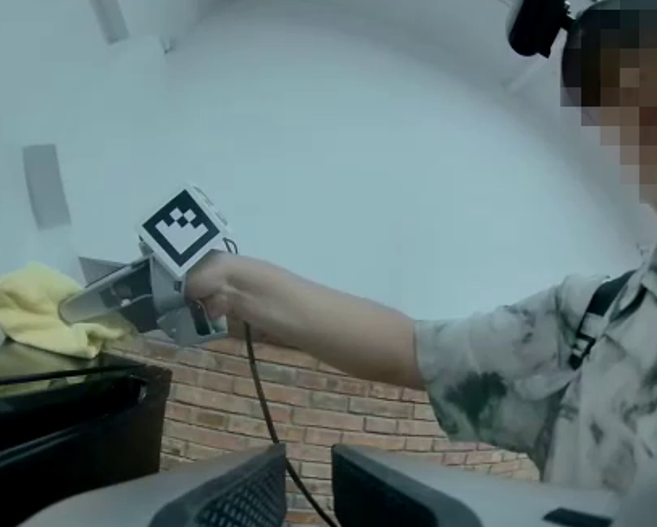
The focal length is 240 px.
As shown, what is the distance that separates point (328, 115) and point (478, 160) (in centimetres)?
60.8

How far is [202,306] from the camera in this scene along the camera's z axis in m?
0.25

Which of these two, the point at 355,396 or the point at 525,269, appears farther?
the point at 525,269

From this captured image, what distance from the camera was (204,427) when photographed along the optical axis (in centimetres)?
55.4

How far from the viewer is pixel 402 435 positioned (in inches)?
26.64

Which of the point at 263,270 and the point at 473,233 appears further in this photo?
the point at 473,233

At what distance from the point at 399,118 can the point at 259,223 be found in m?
0.66

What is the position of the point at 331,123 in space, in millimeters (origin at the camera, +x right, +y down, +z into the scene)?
(14, -453, 771)

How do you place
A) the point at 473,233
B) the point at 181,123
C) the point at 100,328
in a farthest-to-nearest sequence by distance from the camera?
the point at 473,233, the point at 181,123, the point at 100,328

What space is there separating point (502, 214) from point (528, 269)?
0.23 meters

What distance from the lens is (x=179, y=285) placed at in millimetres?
210

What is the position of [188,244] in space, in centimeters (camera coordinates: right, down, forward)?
(-12.9, -2.2, 21.0)

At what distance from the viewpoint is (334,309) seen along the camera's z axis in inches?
10.38

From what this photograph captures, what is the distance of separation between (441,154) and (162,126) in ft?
3.03

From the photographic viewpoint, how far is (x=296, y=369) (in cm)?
67.6

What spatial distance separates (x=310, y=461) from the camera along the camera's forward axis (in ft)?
1.93

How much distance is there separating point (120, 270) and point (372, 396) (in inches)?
29.36

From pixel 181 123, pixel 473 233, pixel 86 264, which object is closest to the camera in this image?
pixel 86 264

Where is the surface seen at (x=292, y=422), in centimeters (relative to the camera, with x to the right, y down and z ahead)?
(-10.4, 47.1, 61.9)

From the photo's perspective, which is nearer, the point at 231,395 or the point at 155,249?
the point at 155,249

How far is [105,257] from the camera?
20.17 inches

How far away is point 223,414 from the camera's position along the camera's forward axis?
0.58 meters

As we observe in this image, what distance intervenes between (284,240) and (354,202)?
0.23 meters
